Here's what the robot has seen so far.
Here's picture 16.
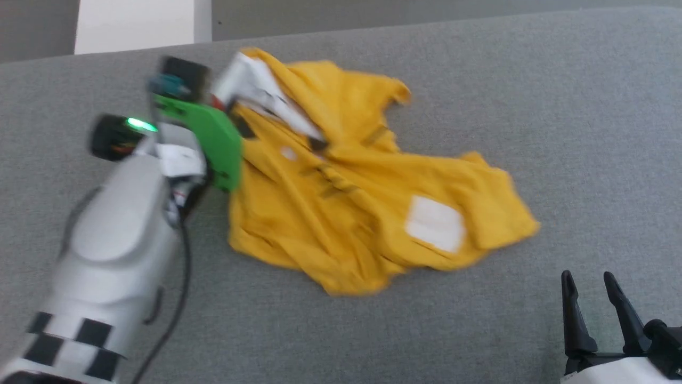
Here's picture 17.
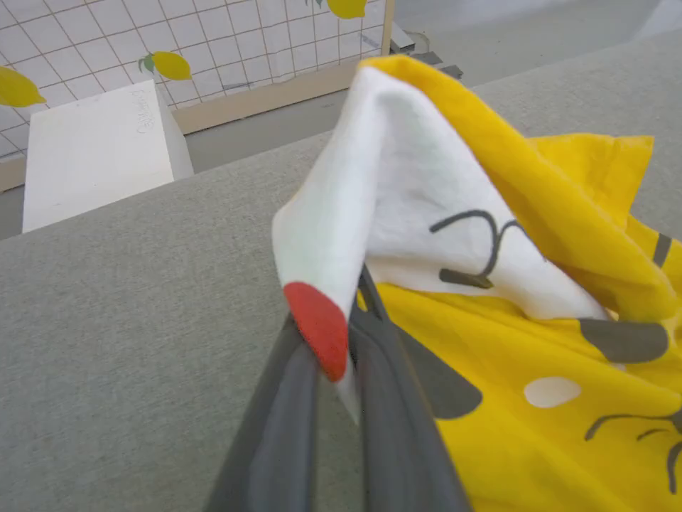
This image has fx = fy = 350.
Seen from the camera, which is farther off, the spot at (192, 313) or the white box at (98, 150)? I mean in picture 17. The white box at (98, 150)
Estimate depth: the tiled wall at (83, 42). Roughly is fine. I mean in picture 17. 0.49 m
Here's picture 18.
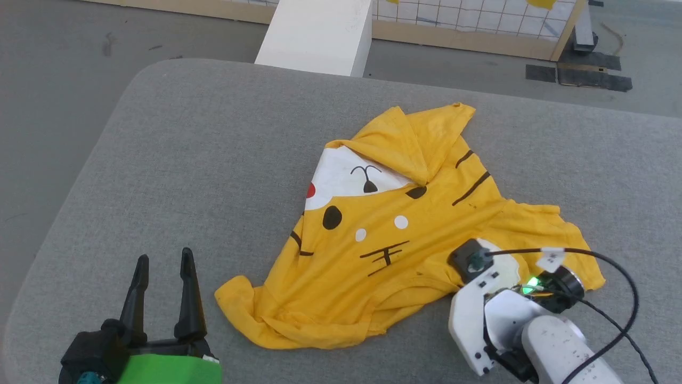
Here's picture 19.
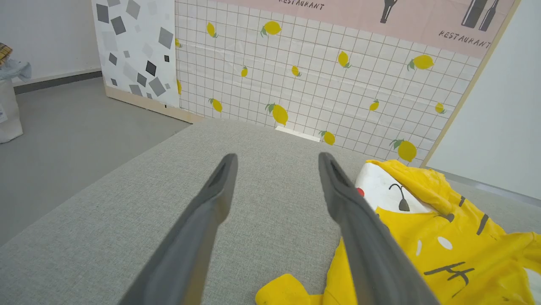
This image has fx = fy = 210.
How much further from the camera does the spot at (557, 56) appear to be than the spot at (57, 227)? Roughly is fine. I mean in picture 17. 0.62 m
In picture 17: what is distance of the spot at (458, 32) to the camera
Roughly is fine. 0.87 m
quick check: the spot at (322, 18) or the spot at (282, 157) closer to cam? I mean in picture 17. The spot at (282, 157)
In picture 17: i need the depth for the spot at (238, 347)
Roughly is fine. 0.16 m
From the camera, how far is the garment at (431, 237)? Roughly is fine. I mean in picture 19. 0.25 m
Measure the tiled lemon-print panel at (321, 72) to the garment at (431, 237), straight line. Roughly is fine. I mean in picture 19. 0.74 m
